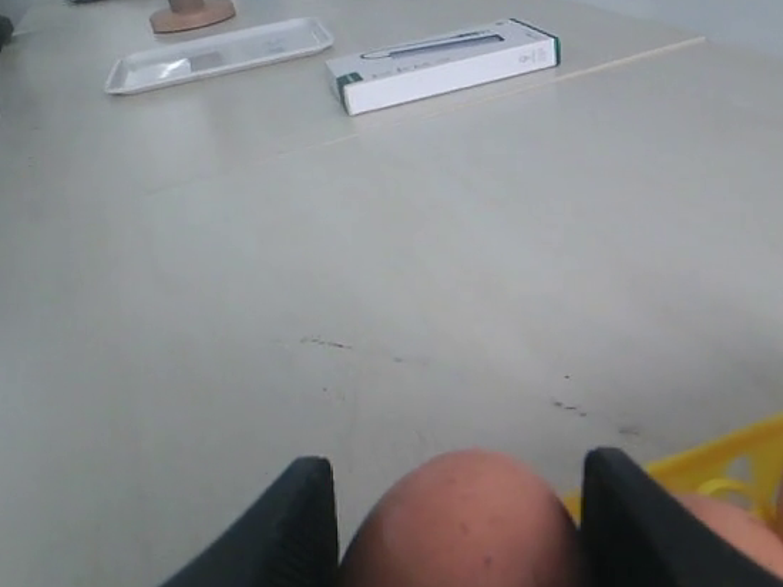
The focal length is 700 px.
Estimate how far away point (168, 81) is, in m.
0.75
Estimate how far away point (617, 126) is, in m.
0.50
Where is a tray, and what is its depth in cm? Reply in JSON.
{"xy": [219, 53], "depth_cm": 83.6}
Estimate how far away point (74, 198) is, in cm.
52.7
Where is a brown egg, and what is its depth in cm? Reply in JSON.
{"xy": [464, 583], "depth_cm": 9.6}
